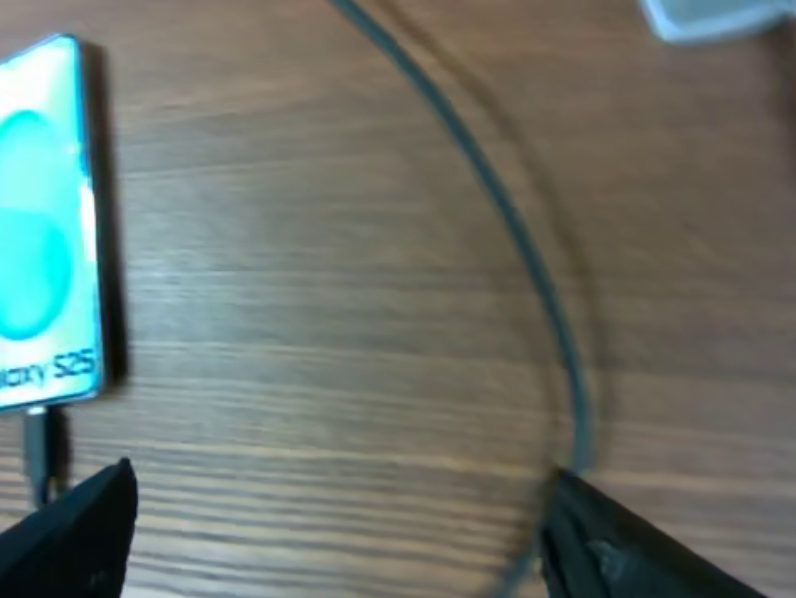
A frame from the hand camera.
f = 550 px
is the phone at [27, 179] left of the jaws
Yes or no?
yes
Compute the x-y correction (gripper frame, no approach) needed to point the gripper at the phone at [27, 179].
The in-plane displacement from the gripper axis to the phone at [27, 179] amounts to 12.5 centimeters left and 2.2 centimeters up.
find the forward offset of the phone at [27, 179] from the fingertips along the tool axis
The phone at [27, 179] lies ahead of the gripper tips, along the gripper axis, by 14.4 centimeters.
